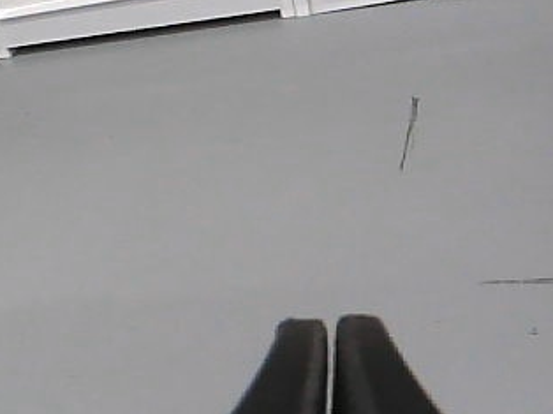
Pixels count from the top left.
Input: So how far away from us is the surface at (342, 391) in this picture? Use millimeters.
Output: 100 mm.
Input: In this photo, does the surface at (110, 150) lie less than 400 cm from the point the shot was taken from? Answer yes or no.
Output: Yes.
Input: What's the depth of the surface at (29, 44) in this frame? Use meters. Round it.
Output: 2.72 m.
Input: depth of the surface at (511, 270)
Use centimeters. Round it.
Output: 143 cm.
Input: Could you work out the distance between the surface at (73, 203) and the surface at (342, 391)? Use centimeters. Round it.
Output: 188 cm.
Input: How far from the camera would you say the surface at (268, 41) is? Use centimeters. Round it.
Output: 237 cm.
